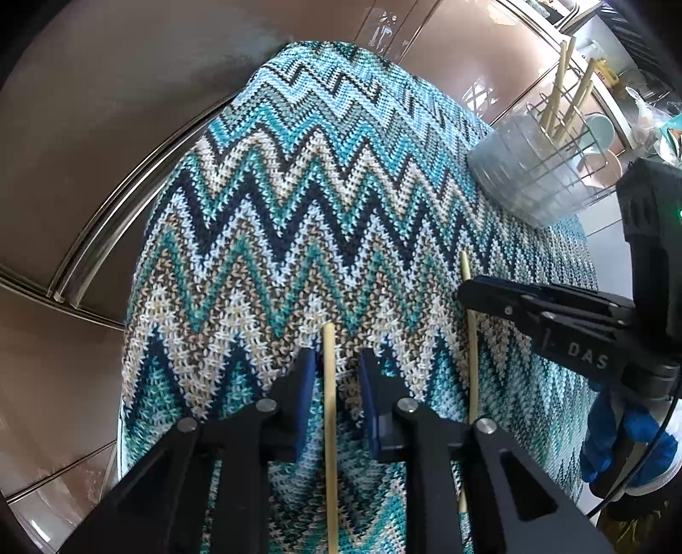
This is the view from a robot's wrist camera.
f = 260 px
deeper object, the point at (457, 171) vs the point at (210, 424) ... point at (457, 171)
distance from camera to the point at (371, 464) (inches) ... 4.6
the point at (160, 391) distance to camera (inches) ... 3.6
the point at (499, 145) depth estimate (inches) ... 7.0
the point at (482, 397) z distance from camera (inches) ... 6.0
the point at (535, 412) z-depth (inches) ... 6.7
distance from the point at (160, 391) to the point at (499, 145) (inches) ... 11.8
